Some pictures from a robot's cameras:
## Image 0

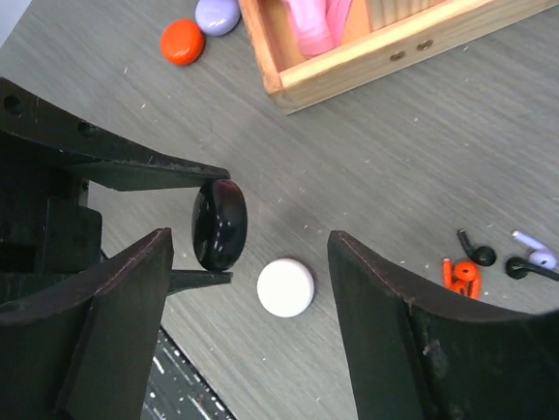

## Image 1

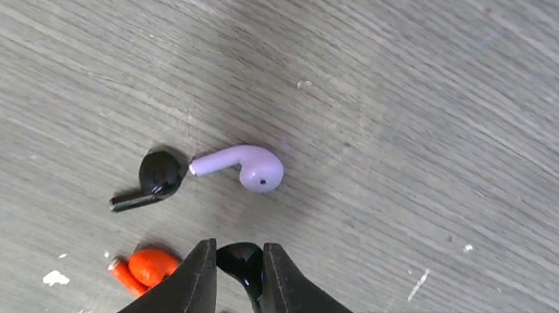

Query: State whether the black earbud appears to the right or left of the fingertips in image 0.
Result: right
